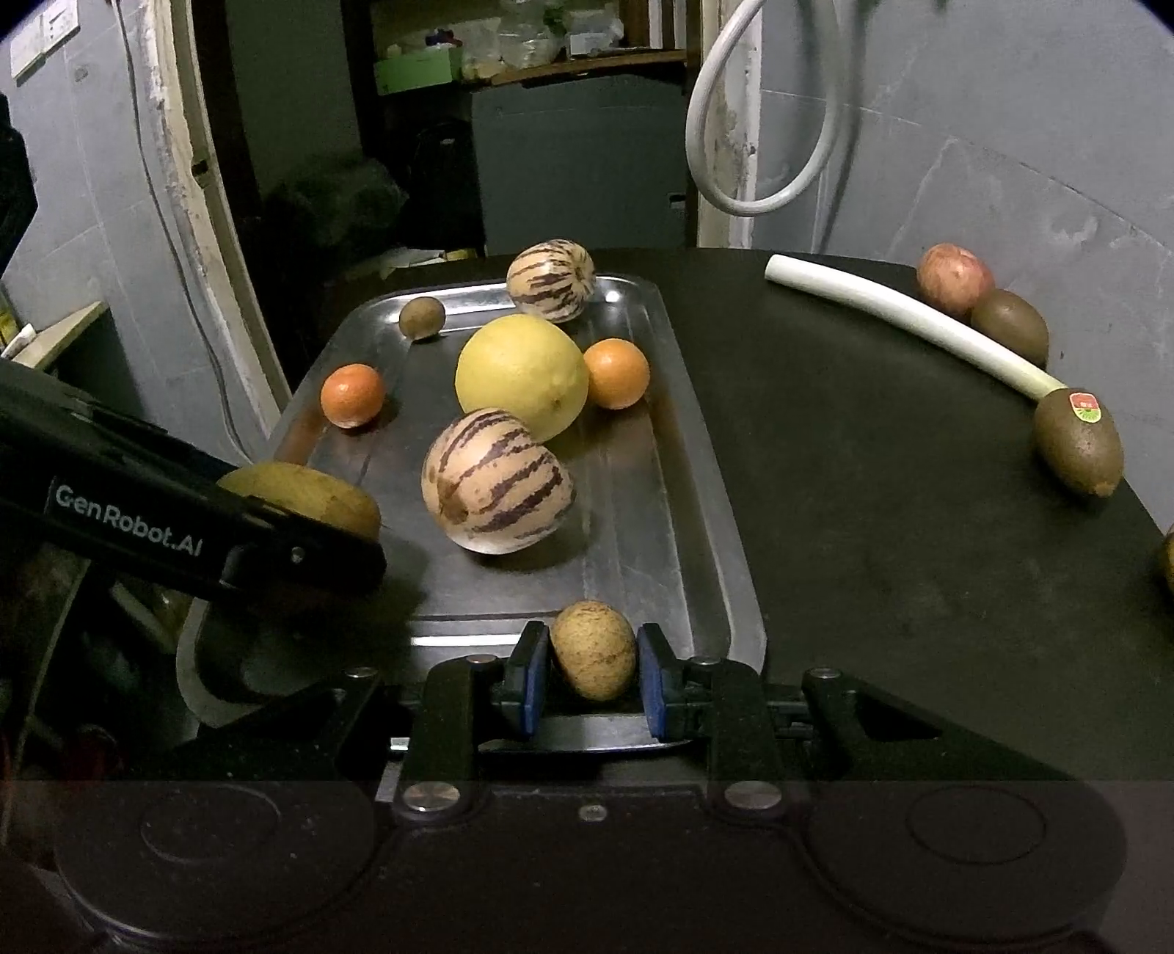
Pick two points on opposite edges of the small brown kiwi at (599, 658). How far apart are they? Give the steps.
Actual size ≈ 2.8 cm
Opposite edges: (579, 601), (614, 700)
Size in pixels = sqrt((614 - 579)^2 + (700 - 601)^2) = 105 px
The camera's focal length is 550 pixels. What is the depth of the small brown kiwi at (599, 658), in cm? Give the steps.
Distance = focal length * actual size / size in pixels = 550 * 2.8 / 105 = 14.7 cm
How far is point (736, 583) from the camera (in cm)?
17.7
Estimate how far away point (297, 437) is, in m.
0.250
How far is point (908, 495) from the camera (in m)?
0.223
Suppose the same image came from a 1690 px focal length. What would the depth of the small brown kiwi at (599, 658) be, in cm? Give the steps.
Distance = focal length * actual size / size in pixels = 1690 * 2.8 / 105 = 45.1 cm
